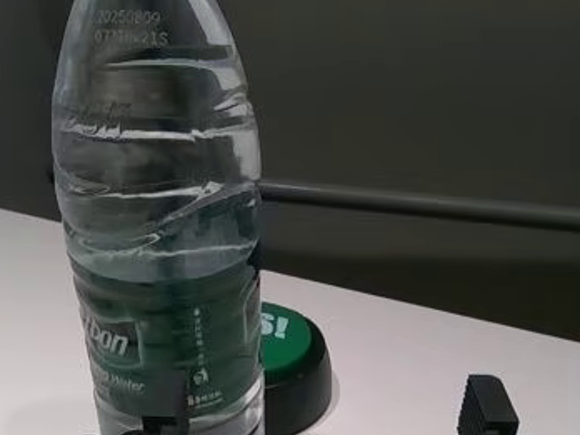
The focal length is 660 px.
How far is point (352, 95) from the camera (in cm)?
80.5
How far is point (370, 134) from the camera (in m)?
0.823
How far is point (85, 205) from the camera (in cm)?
18.4
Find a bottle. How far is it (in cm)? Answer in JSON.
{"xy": [154, 124], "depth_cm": 17.4}
